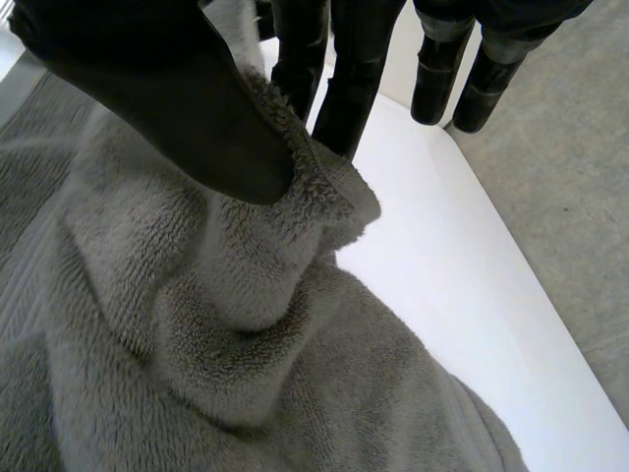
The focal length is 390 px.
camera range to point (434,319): 421 millimetres
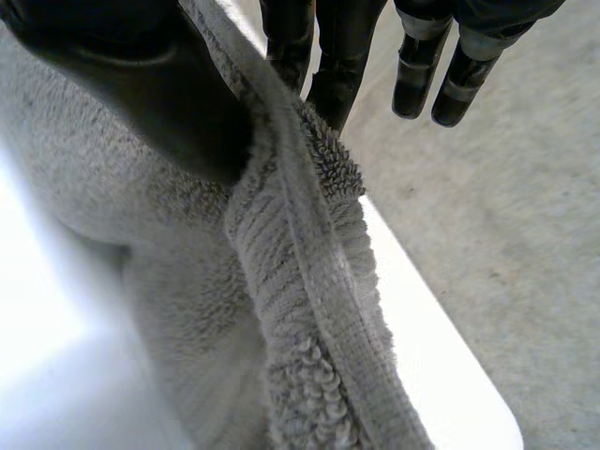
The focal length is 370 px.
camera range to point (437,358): 552 millimetres
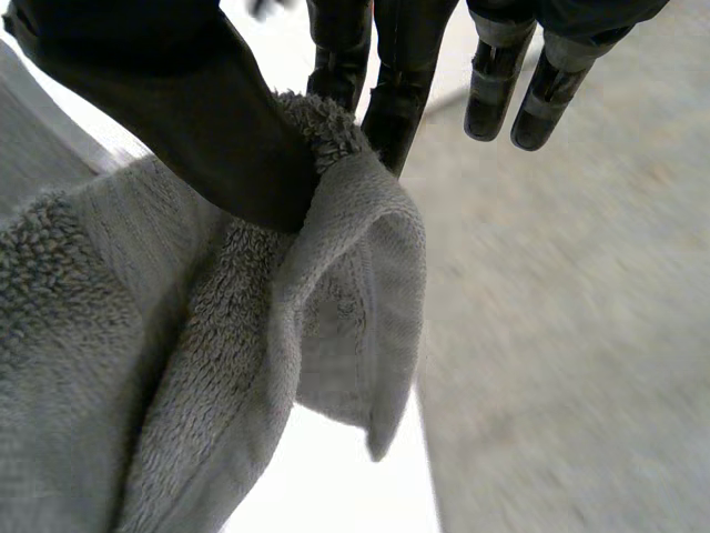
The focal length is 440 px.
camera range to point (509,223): 688 millimetres
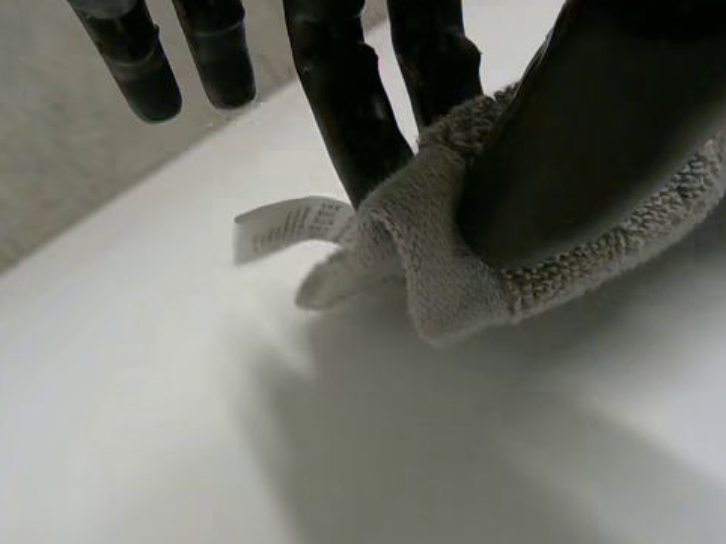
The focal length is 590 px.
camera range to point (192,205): 468 millimetres
